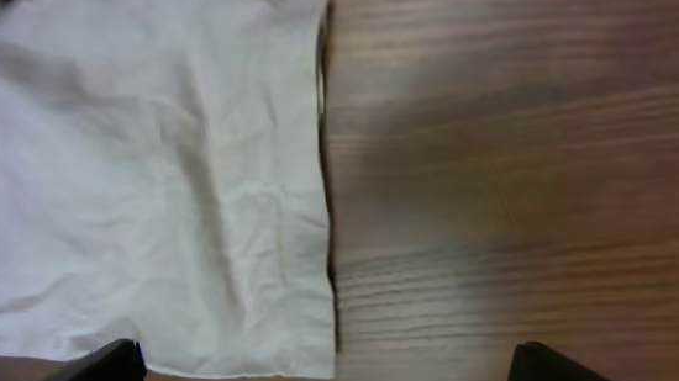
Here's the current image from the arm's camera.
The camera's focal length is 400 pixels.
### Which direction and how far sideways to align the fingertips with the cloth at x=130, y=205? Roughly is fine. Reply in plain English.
To line the gripper up with the cloth, it needs to move 0.15 metres left.

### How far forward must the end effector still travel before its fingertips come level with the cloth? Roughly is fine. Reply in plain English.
The gripper's remaining advance to be level with the cloth is 0.20 metres.

